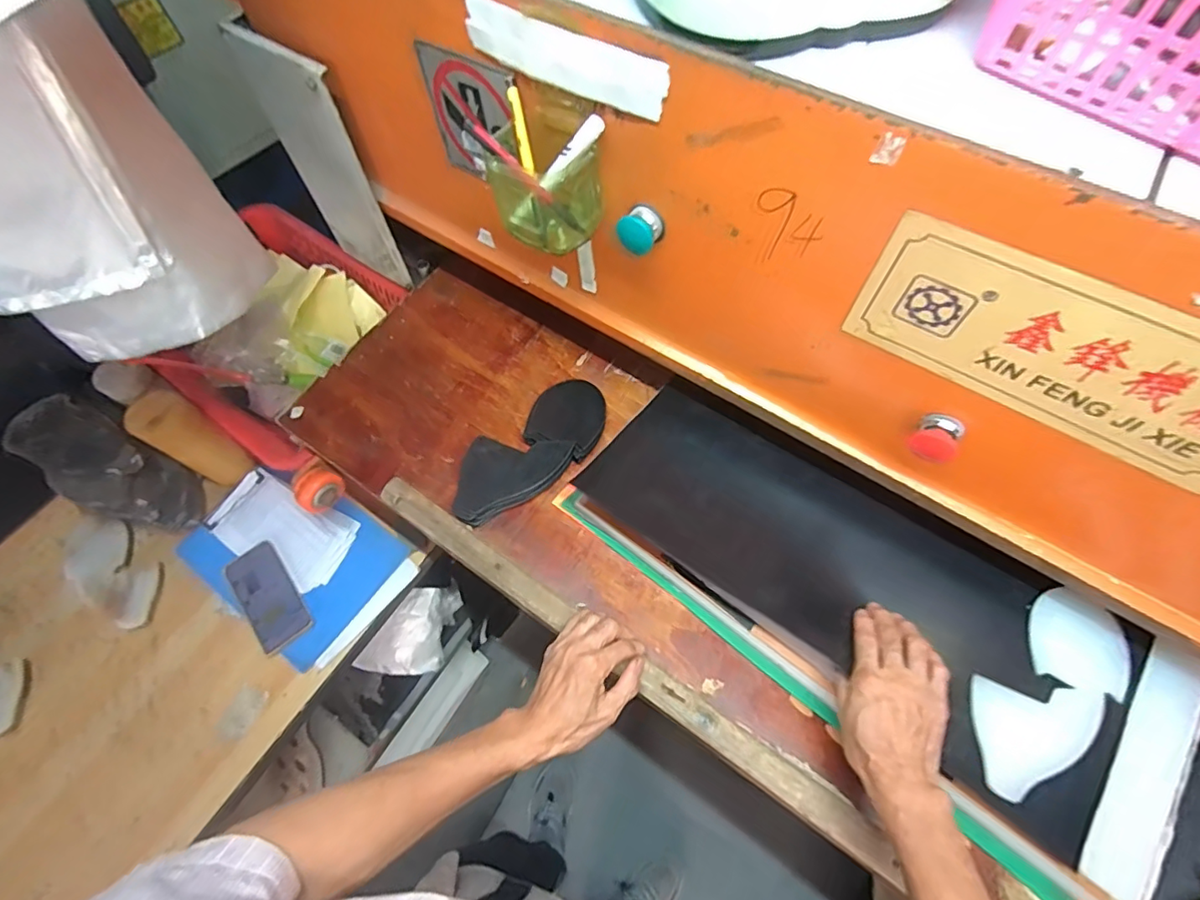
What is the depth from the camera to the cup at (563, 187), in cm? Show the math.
Edge pixels: (544, 85), (545, 252)
Real span parallel to the image plane ≈ 14.8 cm
Span in pixels = √((545 - 544)² + (252 - 85)²) = 167 px
Focal length ≈ 540 px
Depth = focal length × real span / span in pixels = 540 × 14.8 / 167 = 47.9 cm
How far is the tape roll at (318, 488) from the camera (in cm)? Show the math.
Edge pixels: (291, 488), (345, 488)
Real span parallel to the image plane ≈ 7.4 cm
Span in pixels = 345 - 291 = 54 px
Depth = focal length × real span / span in pixels = 540 × 7.4 / 54 = 74.0 cm
